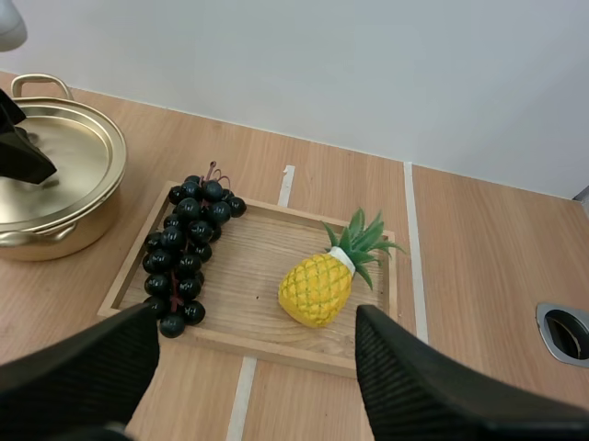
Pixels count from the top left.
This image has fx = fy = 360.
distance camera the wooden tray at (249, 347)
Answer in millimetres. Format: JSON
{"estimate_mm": 305}
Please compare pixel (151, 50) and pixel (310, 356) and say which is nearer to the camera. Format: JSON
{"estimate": "pixel (310, 356)"}
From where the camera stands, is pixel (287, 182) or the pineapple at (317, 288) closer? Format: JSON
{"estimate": "pineapple at (317, 288)"}
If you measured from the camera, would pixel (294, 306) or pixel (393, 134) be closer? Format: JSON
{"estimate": "pixel (294, 306)"}
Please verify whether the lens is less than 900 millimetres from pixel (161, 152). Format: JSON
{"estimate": true}
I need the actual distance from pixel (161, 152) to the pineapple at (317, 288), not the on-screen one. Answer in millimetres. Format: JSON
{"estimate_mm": 283}
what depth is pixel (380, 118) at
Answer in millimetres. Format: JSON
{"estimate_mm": 469}
